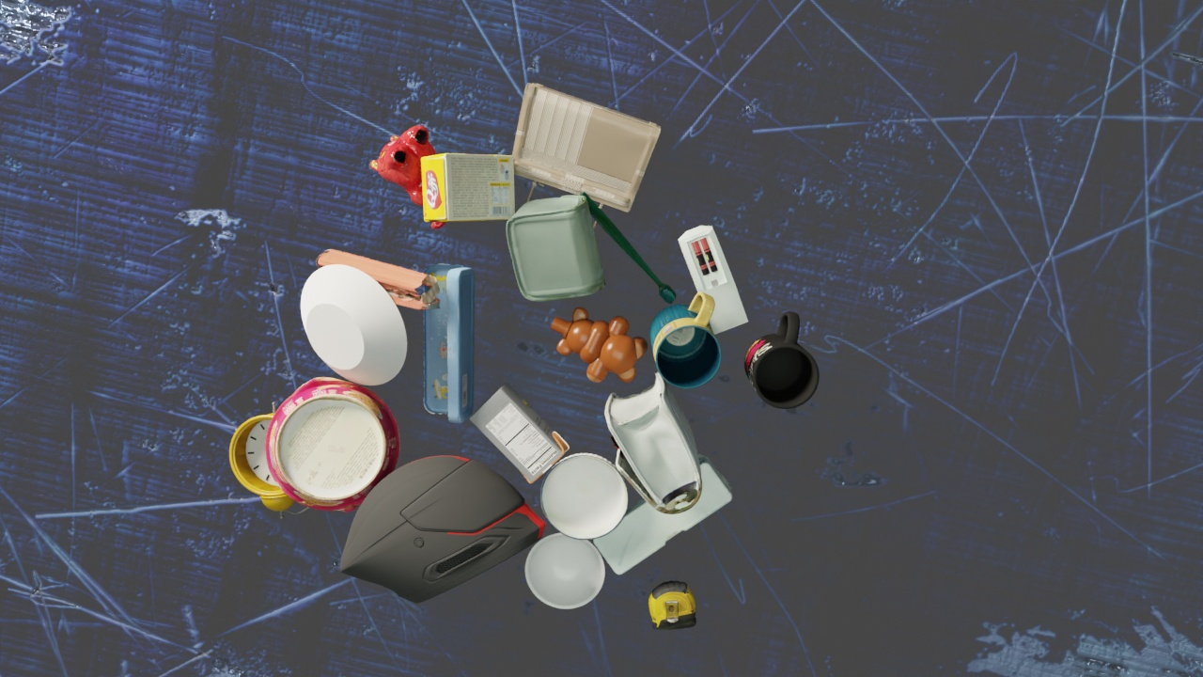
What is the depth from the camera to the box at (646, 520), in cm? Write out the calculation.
Opposite edges: (606, 562), (722, 475)
True size across the line of sight ≈ 19.9 cm
Apparent size = √((722 - 606)² + (562 - 475)²) = 145 px
Focal length ≈ 860 px
Distance = focal length · true size / apparent size = 860 · 19.9 / 145 = 118.0 cm
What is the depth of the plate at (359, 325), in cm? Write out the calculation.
Opposite edges: (353, 267), (353, 382)
True size across the line of sight ≈ 15.2 cm
Apparent size = 382 - 267 = 115 px
Distance = focal length · true size / apparent size = 860 · 15.2 / 115 = 113.7 cm
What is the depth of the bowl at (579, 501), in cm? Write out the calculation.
Opposite edges: (540, 497), (628, 497)
True size across the line of sight ≈ 12.1 cm
Apparent size = 628 - 540 = 88 px
Distance = focal length · true size / apparent size = 860 · 12.1 / 88 = 118.2 cm
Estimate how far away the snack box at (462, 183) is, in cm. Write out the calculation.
Opposite edges: (421, 186), (514, 186)
True size across the line of sight ≈ 12.0 cm
Apparent size = 514 - 421 = 93 px
Distance = focal length · true size / apparent size = 860 · 12.0 / 93 = 111.0 cm
